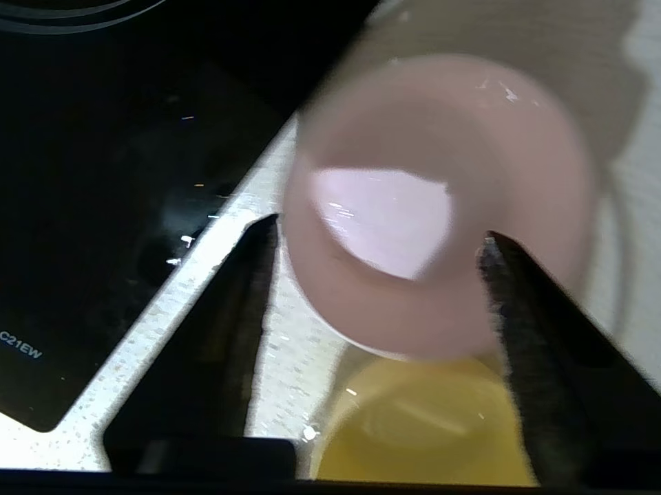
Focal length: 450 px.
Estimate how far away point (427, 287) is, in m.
0.231
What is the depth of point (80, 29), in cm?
18.2
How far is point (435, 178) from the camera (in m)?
0.215
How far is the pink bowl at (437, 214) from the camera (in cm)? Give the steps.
Real size ≈ 13.9 cm
Edges: (430, 359), (446, 55)
Size in the image = √((446 - 430)² + (359 - 55)²) = 304 px
Depth = focal length × real size / size in the image = 450 × 13.9 / 304 = 20.6 cm
